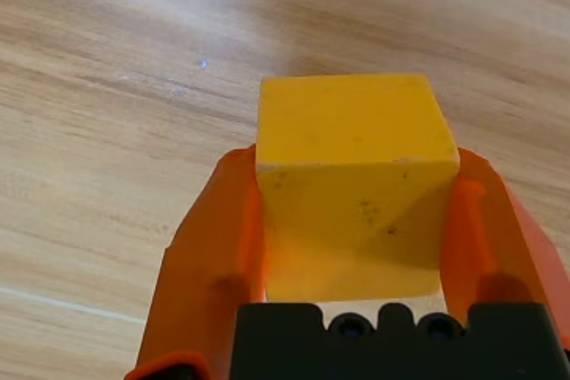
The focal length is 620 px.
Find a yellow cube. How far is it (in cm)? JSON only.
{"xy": [354, 149], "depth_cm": 12.6}
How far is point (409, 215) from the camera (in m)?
0.132
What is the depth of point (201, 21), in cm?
19.3
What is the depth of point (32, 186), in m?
0.216
